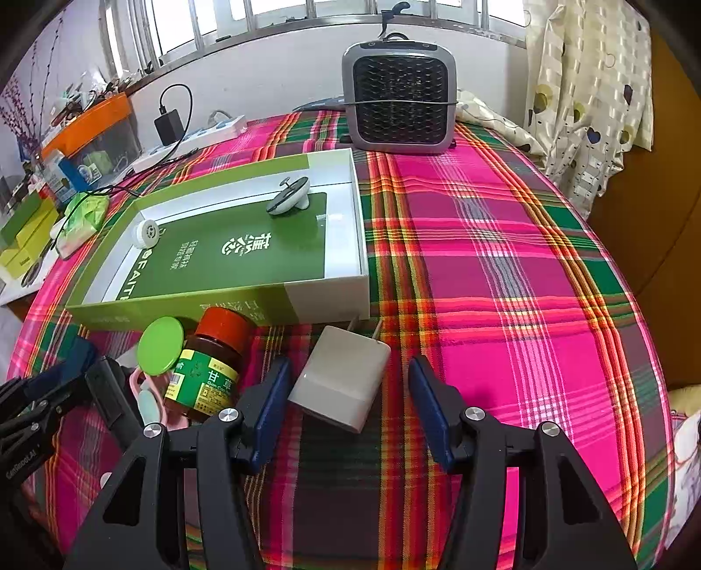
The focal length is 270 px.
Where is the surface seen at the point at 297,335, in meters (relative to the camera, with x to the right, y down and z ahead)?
(-0.027, 0.022, 0.140)

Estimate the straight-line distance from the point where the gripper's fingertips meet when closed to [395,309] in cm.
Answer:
4.0

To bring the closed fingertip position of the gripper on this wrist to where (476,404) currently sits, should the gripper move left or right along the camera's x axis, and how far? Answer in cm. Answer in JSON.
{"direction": "right", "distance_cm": 5.9}

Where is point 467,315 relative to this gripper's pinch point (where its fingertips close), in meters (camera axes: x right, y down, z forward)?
(0.064, -0.025, 0.009)

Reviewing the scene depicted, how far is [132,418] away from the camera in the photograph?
0.304ft

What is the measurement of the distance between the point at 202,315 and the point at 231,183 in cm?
14.4

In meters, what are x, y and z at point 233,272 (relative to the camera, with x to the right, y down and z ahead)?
(-0.079, -0.015, 0.171)

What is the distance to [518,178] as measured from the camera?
23.2 centimetres

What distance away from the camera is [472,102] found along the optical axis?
0.325m

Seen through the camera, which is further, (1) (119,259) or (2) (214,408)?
(1) (119,259)

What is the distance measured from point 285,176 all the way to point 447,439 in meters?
0.225

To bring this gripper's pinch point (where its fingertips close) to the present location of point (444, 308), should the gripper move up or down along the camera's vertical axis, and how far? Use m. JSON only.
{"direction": "up", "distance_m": 0.029}

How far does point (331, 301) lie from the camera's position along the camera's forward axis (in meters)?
0.128

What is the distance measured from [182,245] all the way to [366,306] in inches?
6.73

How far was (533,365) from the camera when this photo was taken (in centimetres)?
11.5

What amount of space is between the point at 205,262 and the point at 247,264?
0.039 m

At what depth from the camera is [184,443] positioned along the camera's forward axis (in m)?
0.063

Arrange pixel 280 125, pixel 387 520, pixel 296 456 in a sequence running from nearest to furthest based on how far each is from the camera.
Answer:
pixel 387 520 → pixel 296 456 → pixel 280 125

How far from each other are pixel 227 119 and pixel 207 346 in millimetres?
540

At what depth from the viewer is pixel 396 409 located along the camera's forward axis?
0.370 ft

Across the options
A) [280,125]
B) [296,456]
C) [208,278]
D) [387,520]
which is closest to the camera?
[387,520]

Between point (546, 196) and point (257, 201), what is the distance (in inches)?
11.29

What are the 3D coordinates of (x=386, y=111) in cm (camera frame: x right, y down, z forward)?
(3.8, -18.3, 22.3)

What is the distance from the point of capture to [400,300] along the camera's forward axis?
0.486ft

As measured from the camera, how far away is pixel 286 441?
10.7 centimetres

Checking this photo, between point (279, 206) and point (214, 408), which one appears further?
point (279, 206)

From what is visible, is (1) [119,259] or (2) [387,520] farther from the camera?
(1) [119,259]
